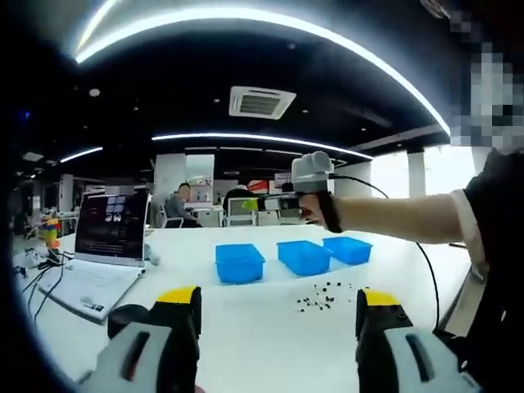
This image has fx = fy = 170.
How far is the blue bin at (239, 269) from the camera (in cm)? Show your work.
True size: about 11.3 cm
Opposite edges: (216, 264), (263, 263)
Size in the image = sqrt((263 - 216)^2 + (264 - 263)^2) = 47 px
Depth = focal length * true size / size in the image = 170 * 11.3 / 47 = 40.9 cm
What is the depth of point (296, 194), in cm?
31.5
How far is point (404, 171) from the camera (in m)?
3.570
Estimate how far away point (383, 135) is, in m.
3.224
